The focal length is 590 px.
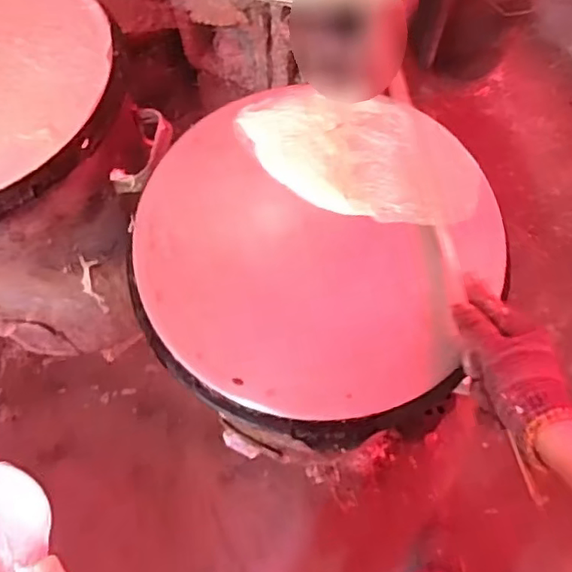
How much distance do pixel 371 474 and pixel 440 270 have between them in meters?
0.790

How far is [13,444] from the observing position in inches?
51.14

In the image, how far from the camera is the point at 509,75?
5.186ft

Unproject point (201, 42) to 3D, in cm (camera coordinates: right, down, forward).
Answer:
(-16.5, -47.7, 111.3)

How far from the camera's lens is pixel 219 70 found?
1156 mm

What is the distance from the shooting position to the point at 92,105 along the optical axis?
2.142 ft

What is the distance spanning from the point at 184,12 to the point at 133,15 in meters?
0.140

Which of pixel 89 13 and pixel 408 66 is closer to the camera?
pixel 89 13

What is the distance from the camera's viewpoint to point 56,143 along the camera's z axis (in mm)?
633

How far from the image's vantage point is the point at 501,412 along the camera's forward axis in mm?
459

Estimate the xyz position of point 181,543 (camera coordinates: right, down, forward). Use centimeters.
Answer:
(-20.1, 50.1, 125.0)

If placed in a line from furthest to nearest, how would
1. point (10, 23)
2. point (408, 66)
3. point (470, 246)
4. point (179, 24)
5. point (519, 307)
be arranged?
point (408, 66), point (519, 307), point (179, 24), point (10, 23), point (470, 246)

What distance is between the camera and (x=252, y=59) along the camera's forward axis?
3.538 ft

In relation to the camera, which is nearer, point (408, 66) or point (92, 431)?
point (92, 431)

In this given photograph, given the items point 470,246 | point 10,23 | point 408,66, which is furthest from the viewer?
point 408,66

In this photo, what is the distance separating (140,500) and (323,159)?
3.069 feet

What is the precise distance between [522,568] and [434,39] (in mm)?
1091

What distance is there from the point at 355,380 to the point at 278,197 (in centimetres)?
20.3

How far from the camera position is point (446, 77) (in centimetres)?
156.2

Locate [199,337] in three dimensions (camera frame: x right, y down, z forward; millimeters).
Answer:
(-79, 46, 564)

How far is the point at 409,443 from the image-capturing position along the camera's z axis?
1268 millimetres

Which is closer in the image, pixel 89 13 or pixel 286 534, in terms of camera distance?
pixel 89 13

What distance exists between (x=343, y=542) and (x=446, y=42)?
121.6cm
